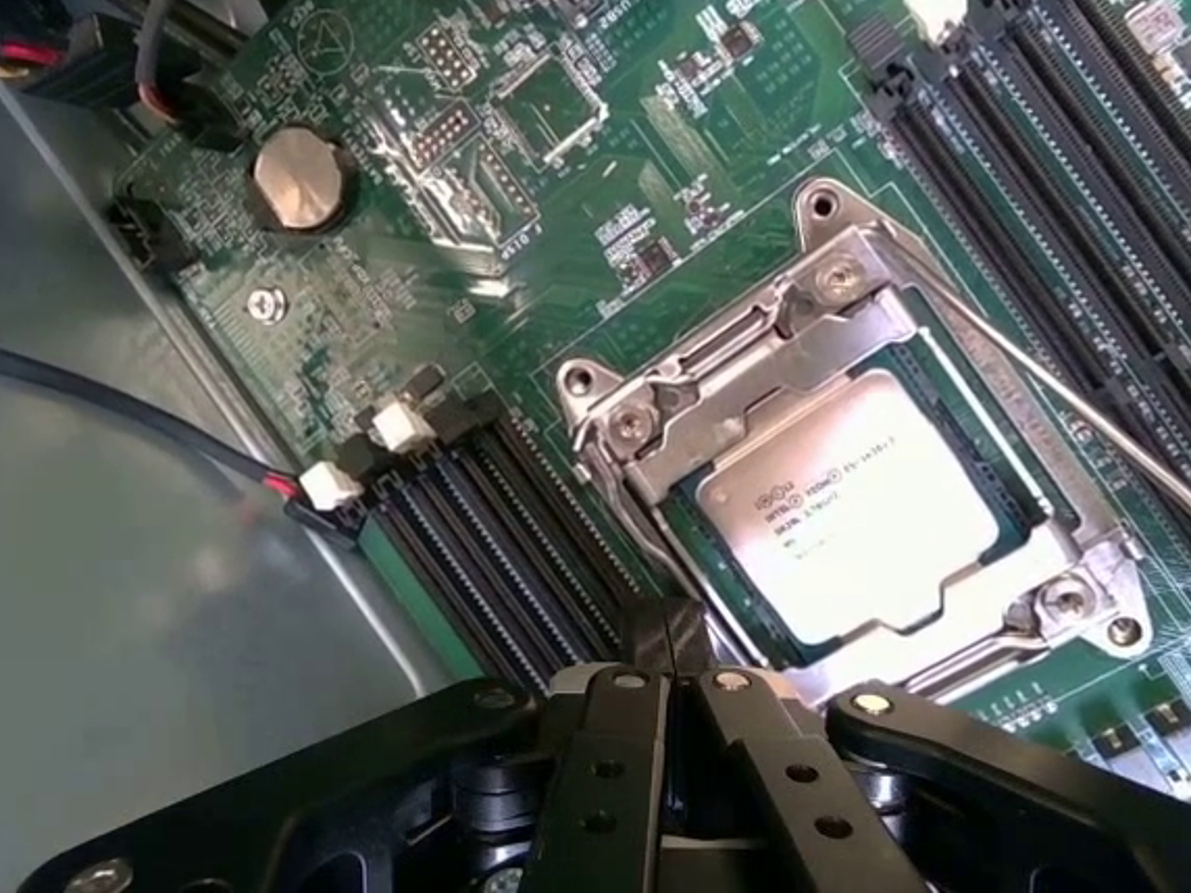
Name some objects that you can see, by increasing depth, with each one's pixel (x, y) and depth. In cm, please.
silver CPU processor: [769, 463]; 14.9 cm
black memory slot: [529, 475]; 16.6 cm
black memory slot: [590, 621]; 16.8 cm
black memory slot: [523, 560]; 16.8 cm
black memory slot: [457, 538]; 17.0 cm
black memory slot: [465, 569]; 17.1 cm
black memory slot: [438, 573]; 17.2 cm

